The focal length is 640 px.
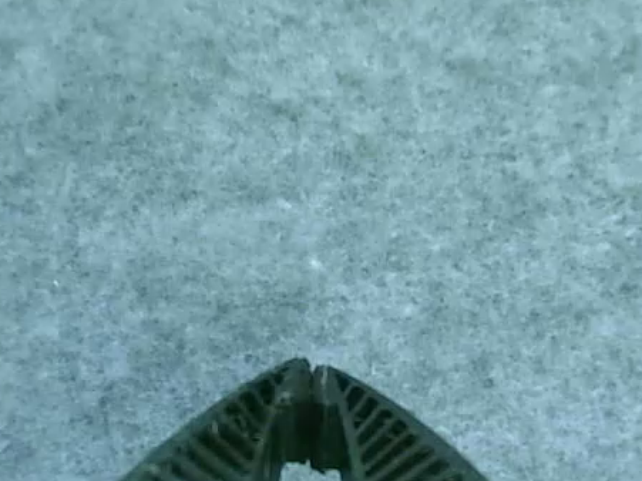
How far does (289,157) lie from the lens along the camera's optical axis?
0.154 metres

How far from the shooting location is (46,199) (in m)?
0.157

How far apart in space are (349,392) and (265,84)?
80mm

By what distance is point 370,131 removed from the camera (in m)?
0.153

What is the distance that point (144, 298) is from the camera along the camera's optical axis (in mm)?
150

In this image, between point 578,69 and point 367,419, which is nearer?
point 367,419

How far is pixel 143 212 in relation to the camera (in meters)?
0.154

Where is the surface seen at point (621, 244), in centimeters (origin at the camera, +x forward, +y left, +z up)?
(14.3, -6.9, -0.1)

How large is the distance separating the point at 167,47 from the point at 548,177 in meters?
0.097

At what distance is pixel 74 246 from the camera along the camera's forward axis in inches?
6.05

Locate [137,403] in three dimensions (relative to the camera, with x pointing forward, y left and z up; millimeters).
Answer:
(145, 41, -36)

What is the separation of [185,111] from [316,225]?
0.139 ft

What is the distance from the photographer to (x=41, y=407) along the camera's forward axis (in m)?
0.147

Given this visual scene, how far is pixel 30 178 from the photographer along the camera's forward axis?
0.519ft

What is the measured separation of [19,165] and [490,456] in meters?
0.128

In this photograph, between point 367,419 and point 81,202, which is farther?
point 81,202

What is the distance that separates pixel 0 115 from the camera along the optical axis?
162 millimetres

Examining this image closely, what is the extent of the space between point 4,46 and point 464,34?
0.113m

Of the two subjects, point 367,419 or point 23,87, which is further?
point 23,87

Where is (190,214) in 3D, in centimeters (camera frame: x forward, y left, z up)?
(15.3, 3.1, 0.6)

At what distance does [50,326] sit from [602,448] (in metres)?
0.127
